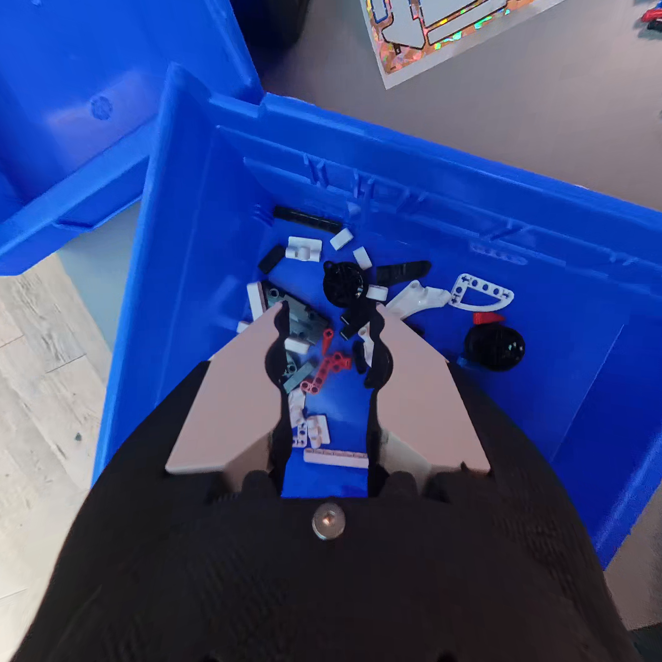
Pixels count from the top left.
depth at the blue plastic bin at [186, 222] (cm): 12.3
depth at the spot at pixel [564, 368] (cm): 20.2
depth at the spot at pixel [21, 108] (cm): 19.4
